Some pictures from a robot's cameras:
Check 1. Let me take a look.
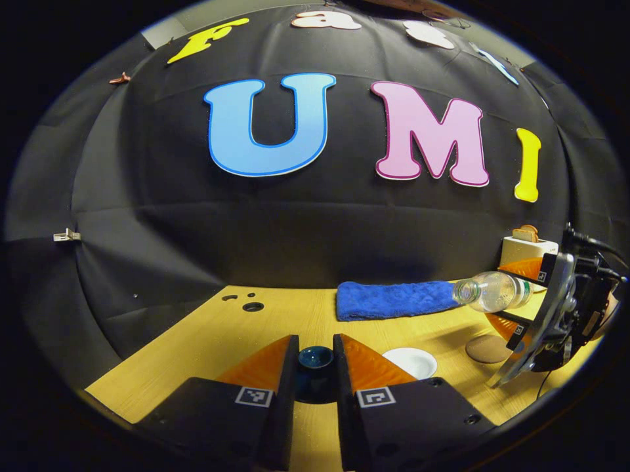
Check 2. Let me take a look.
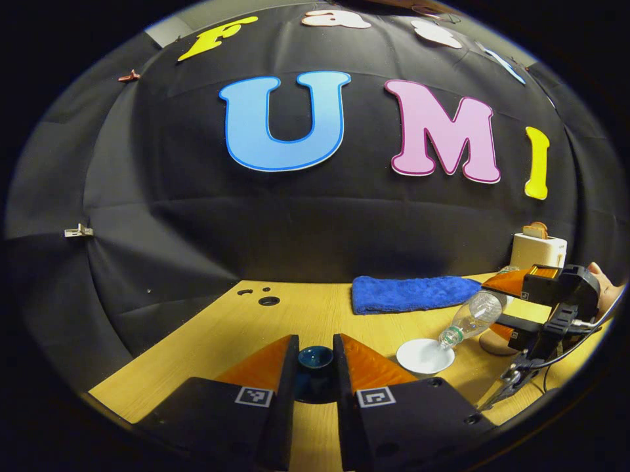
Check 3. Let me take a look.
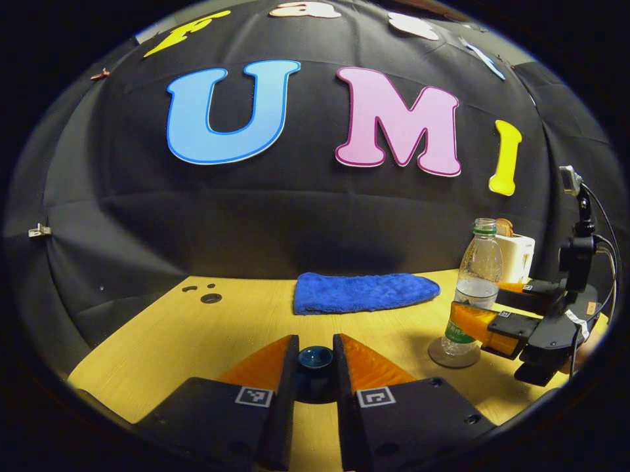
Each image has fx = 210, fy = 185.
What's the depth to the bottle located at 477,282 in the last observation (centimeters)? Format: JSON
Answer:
{"value_cm": 18.1}
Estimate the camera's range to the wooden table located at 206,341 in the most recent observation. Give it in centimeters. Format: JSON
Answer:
{"value_cm": 28.2}
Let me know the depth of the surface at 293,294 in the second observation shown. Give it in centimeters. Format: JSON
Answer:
{"value_cm": 53.5}
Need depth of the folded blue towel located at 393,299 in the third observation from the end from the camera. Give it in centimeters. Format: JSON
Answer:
{"value_cm": 46.0}
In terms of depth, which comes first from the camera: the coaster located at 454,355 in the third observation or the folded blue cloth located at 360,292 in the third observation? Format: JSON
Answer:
{"value": "coaster"}
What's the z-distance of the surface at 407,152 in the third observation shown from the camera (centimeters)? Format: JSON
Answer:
{"value_cm": 41.9}
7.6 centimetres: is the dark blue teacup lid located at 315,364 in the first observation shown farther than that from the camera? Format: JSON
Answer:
{"value": true}
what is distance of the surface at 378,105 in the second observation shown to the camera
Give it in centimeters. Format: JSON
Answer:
{"value_cm": 39.5}
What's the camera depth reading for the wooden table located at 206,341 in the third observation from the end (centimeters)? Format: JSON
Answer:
{"value_cm": 30.5}
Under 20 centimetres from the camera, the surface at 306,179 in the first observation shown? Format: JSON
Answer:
{"value": false}
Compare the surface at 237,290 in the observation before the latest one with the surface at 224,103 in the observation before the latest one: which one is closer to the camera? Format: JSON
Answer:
{"value": "surface at 224,103 in the observation before the latest one"}
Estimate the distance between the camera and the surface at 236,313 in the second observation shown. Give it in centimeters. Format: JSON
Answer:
{"value_cm": 41.6}
